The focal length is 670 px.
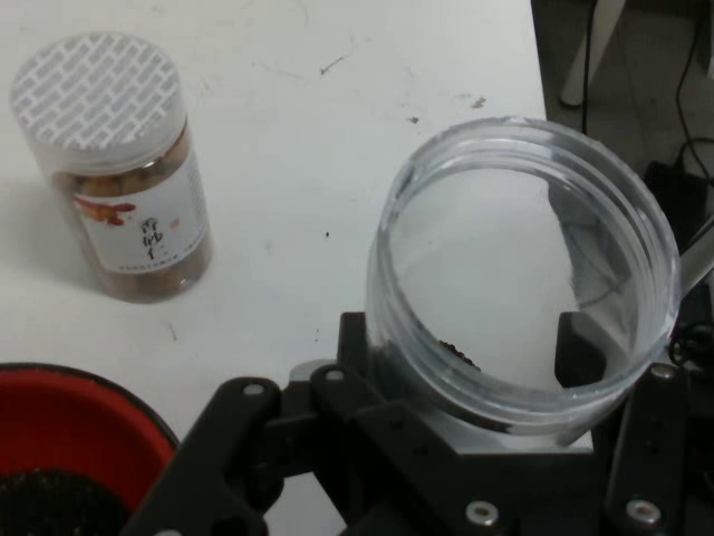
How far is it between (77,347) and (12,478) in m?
0.070

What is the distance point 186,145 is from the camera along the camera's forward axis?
0.286 metres

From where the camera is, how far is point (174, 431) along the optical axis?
317 mm

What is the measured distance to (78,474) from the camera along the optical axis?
285 millimetres

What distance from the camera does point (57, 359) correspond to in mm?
329

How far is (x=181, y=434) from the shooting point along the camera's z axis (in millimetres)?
317

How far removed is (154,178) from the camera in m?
0.274

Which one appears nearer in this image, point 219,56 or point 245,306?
point 245,306

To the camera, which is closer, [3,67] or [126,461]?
[126,461]

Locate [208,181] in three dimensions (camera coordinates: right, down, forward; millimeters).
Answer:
(-88, -50, 394)

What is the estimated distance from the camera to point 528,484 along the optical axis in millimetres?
110

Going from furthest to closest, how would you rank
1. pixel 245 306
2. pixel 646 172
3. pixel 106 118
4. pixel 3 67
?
pixel 646 172
pixel 3 67
pixel 245 306
pixel 106 118

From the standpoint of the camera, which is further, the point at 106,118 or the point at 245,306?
the point at 245,306

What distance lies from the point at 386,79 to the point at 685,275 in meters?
0.542

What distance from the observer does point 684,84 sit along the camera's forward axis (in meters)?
1.248

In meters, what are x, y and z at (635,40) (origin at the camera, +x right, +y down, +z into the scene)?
(0.530, -0.434, 1.305)

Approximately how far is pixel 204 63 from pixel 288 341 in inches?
8.24

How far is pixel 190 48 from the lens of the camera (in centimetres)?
45.1

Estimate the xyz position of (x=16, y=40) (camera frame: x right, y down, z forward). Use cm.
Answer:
(-22.2, -14.7, 44.1)

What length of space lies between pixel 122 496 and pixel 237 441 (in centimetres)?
18.8

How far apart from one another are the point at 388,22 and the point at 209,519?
0.436 meters

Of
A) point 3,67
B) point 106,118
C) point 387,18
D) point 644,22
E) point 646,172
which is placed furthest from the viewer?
point 644,22

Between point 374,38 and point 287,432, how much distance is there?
38.7cm
